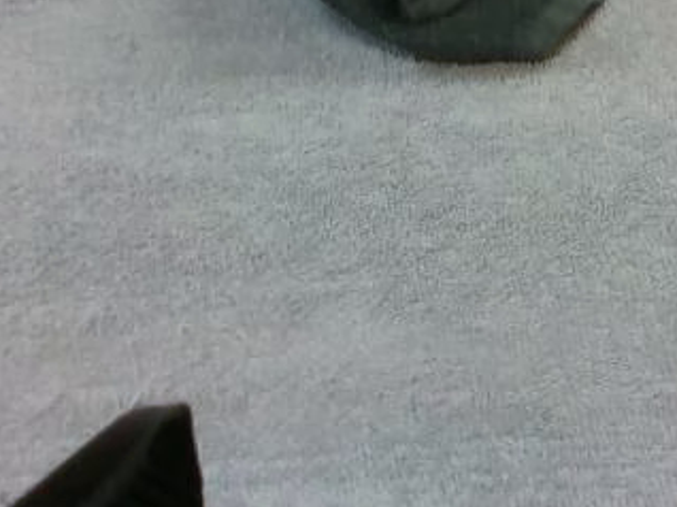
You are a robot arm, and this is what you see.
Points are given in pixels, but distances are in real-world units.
Input: how far apart the spot at pixel (567, 437) and the spot at pixel (639, 24)
Output: 18.7 cm.
Input: Estimate, in the real 3D scene, the distance from the spot at pixel (171, 145) to the spot at pixel (81, 299).
Output: 7.2 cm.
Input: Range to the spot at pixel (224, 352)?
Output: 40.8 cm.
Input: From where the camera stands, is the spot at pixel (567, 437) or the spot at pixel (639, 24) closer?
Output: The spot at pixel (567, 437).
Input: Hey, which is nearer the camera, the spot at pixel (171, 145) or the spot at pixel (262, 361)?
Output: The spot at pixel (262, 361).
Input: Find the real distance, not the image one, between the spot at pixel (224, 352) and the spot at pixel (262, 361).
Output: 1.3 cm.
